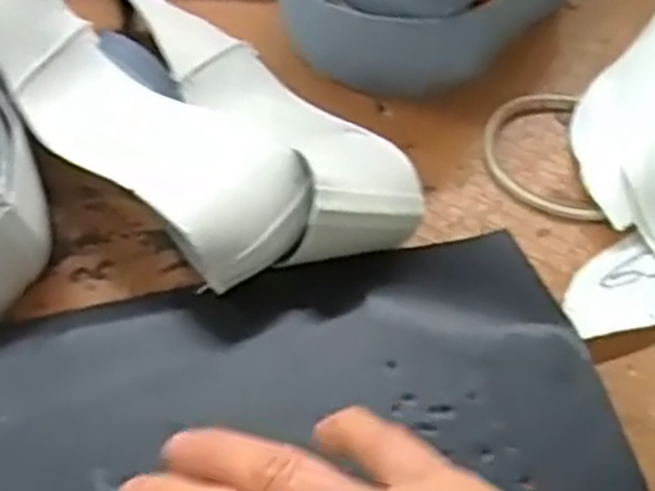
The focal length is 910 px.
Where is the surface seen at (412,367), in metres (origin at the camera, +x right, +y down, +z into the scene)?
(0.036, 0.052, 0.392)

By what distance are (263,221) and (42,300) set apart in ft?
0.41

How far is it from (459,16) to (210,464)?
0.27 m

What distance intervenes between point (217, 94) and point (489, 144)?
14.6cm

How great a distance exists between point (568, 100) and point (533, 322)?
0.494 ft

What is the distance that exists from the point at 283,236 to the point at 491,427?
0.385 ft

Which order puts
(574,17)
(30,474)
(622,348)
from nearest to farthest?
(30,474)
(622,348)
(574,17)

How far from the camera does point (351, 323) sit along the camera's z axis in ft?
1.34

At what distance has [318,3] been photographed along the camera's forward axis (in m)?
0.47

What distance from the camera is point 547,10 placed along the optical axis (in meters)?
0.51

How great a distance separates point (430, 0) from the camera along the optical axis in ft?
1.47

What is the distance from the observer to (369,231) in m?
0.41

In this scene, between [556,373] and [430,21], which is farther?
[430,21]

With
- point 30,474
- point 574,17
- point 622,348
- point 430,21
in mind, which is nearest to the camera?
point 30,474

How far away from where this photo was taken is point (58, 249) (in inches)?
17.72

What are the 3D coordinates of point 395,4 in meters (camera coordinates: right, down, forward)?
(0.034, -0.121, 0.452)

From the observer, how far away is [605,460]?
36.1 cm

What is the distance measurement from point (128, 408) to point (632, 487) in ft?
0.67

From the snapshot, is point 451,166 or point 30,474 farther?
point 451,166

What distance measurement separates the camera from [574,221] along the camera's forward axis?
45.5cm

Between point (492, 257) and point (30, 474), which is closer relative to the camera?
point (30, 474)

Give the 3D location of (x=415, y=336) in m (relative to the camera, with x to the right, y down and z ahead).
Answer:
(0.039, 0.040, 0.401)

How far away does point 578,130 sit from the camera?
1.552ft
